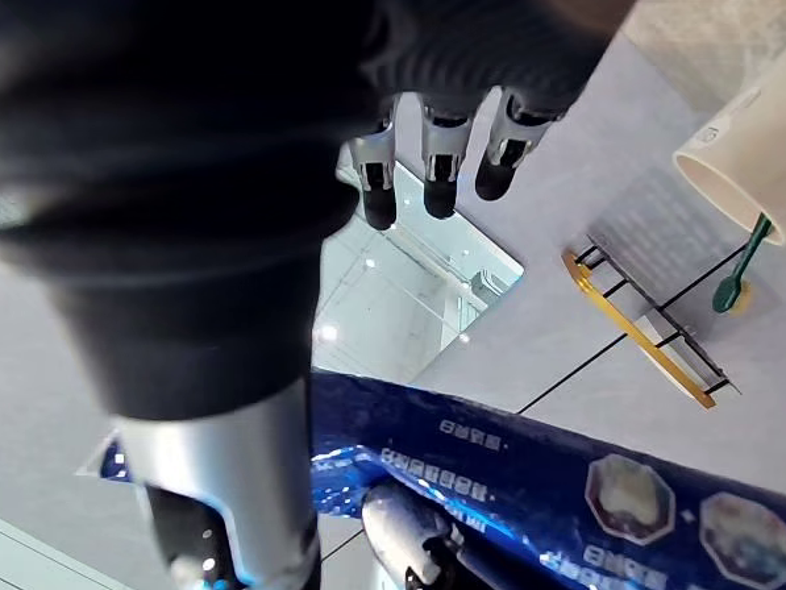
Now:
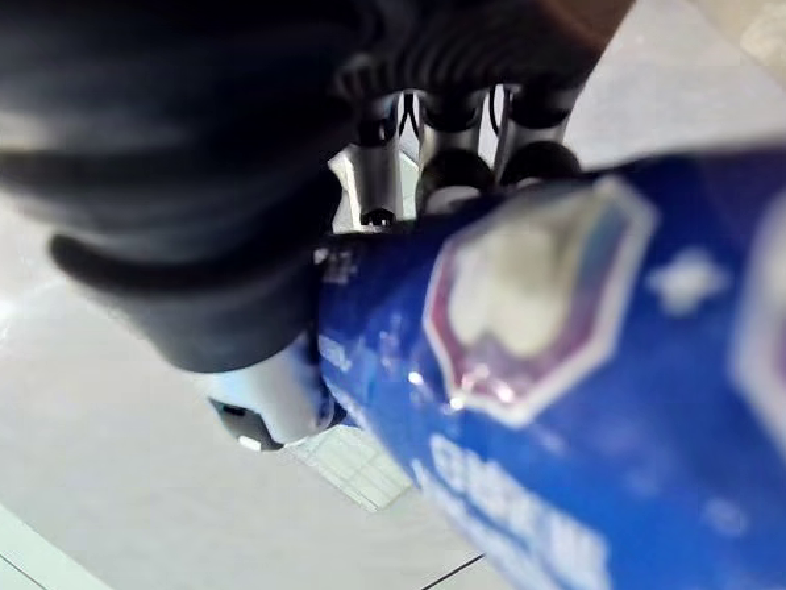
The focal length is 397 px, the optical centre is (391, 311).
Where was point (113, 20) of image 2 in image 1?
on the gripper
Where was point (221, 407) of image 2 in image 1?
on the gripper
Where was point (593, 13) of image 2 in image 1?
on the gripper
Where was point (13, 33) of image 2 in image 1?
on the gripper
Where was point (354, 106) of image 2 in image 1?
on the gripper
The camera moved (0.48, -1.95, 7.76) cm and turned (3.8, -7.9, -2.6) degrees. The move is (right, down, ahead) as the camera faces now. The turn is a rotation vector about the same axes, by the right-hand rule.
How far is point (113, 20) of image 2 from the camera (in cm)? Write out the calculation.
Match in image 1: it moves with the camera, so can't triangulate
Estimated depth ≈ 3.7 cm
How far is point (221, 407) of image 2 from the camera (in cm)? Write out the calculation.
Match in image 1: it moves with the camera, so can't triangulate
Estimated depth ≈ 11.0 cm
